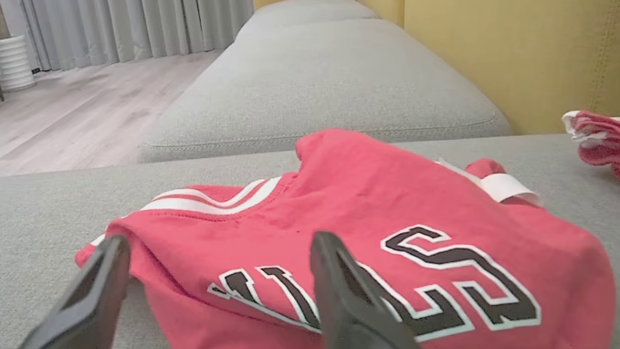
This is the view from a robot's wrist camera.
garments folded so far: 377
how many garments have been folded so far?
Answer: 377 garments
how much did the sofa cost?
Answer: Can't tell from the photo.
does the surface at x=182, y=324 sit closer to the lens than the spot at pixel x=394, y=210 does
(yes/no)
Answer: yes
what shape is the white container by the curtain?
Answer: It looks roughly cylindrical, like a round pot or bin.
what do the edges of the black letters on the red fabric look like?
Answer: The black letters have a white outline around them.
